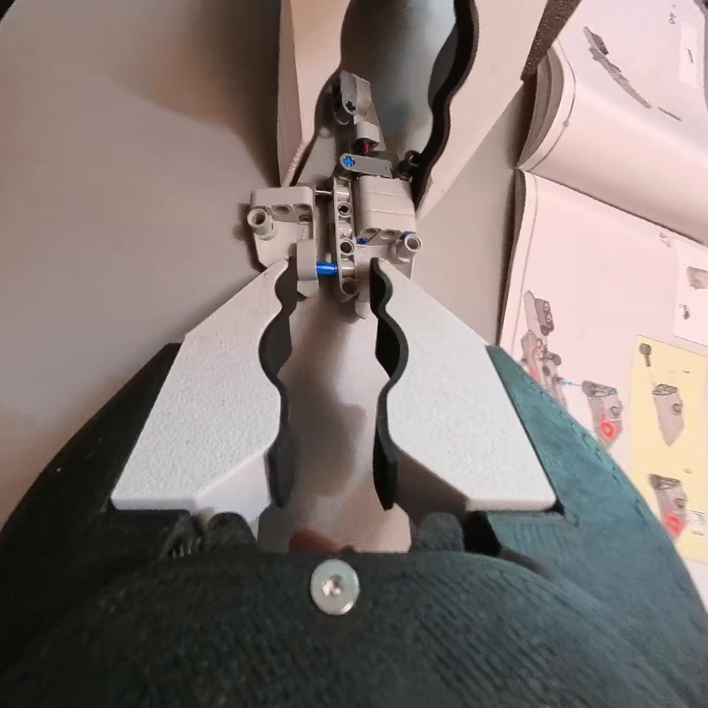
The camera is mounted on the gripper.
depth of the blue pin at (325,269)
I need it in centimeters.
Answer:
15.0
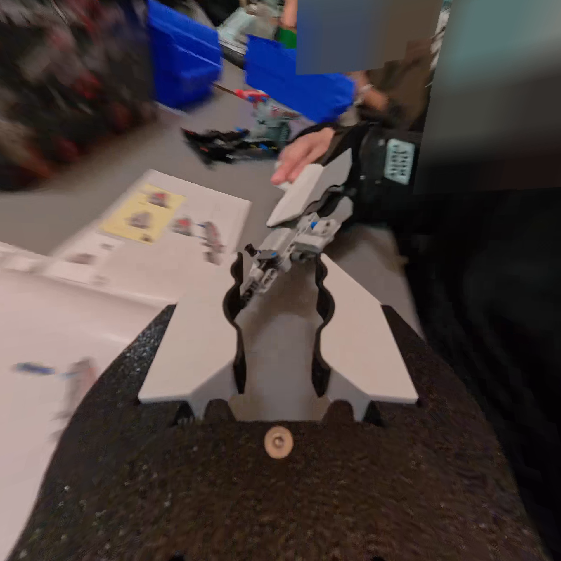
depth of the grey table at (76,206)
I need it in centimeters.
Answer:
22.8
